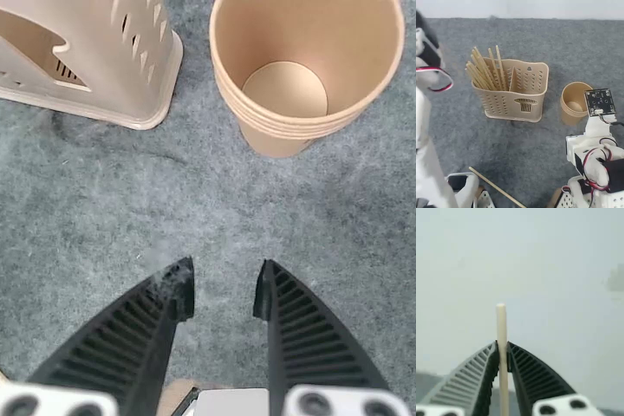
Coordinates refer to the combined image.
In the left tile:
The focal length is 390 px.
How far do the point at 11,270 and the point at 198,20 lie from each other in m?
0.208

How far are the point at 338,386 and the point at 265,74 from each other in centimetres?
21.2

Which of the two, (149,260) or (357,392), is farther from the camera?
(149,260)

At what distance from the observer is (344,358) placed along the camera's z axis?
8.8 centimetres

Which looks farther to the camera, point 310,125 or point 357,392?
point 310,125

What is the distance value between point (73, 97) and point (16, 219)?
0.091 meters

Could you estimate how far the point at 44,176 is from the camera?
266 mm

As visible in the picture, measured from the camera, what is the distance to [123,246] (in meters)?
0.257

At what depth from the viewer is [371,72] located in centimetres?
17.6

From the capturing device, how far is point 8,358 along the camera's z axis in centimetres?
25.8

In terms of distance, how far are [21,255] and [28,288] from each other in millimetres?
22

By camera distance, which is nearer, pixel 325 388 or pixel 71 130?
pixel 325 388

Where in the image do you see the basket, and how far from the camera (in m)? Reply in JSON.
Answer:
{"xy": [123, 52], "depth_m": 0.185}

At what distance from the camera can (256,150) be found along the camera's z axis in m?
0.251

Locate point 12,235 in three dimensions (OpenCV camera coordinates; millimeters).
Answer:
(-130, 18, 264)

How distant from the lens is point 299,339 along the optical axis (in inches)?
3.76

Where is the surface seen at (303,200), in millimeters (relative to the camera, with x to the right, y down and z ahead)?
(61, -5, 249)

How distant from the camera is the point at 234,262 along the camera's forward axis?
0.821 feet
